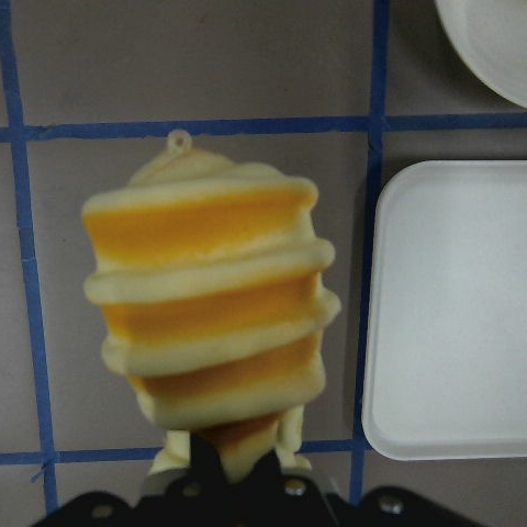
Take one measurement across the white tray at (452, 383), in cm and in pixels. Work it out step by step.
Actual span ≈ 22.5 cm
Edges: (450, 161), (450, 457)
Span in the image = 457 - 161 = 296 px
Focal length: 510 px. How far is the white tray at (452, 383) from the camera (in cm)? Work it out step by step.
Distance from the camera = focal length × actual span / span in the image = 510 × 22.5 / 296 = 38.8 cm
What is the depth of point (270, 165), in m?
0.345
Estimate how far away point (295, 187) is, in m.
0.122
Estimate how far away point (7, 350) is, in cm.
37.1
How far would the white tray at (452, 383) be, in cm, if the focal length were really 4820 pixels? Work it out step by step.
Distance from the camera = focal length × actual span / span in the image = 4820 × 22.5 / 296 = 366.4 cm
